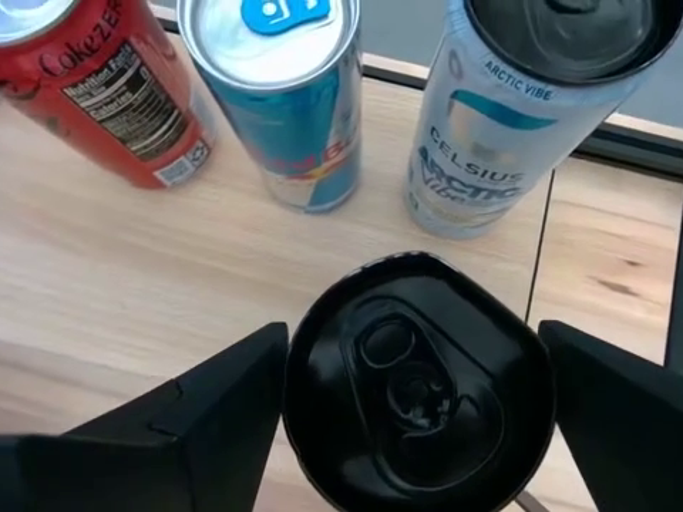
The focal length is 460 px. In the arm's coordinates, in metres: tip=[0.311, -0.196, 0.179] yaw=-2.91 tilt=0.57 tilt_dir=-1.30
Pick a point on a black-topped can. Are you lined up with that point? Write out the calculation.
Black-topped can: at (414, 376)
Going straight down, the gripper lands at: (420, 337)
Error right in the image ≈ -0.002 m
Error up in the image ≈ -0.009 m
Image right, in the arm's axes = (cos(yaw), sin(yaw)) = (cos(-2.91), sin(-2.91)) = (-0.973, -0.230)
Image up, in the arm's axes = (-sin(yaw), cos(yaw)) = (0.230, -0.973)
Move = error right × image right + error up × image up = -0.002 × (-0.973, -0.230) + (-0.009) × (0.230, -0.973) = (0.000, 0.009) m
Goal = tip + move = (0.311, -0.196) + (0.000, 0.009) = (0.311, -0.187) m
Distance to move = √(0.000² + 0.009²) = 0.009 m
Lined up (within 0.02 m)? 0.009 < 0.02, so yes
